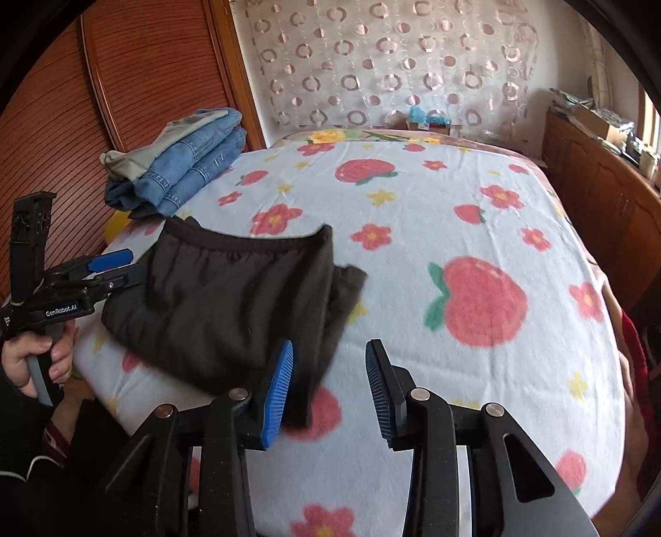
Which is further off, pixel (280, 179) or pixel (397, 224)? pixel (280, 179)
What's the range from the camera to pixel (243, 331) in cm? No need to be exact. 17
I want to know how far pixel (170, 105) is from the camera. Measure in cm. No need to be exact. 74
